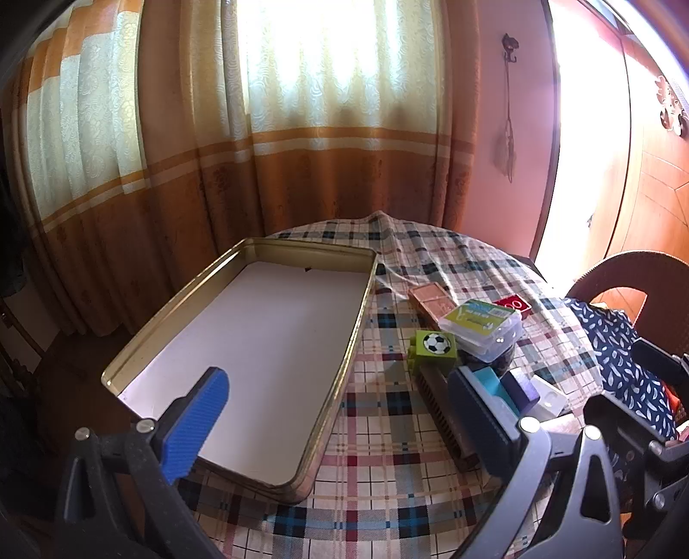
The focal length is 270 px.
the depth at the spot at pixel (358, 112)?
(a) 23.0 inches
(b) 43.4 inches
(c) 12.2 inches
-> a
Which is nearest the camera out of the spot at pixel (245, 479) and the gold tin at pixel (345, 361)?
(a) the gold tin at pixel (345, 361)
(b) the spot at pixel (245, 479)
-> b
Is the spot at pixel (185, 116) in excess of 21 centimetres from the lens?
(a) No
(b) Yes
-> b
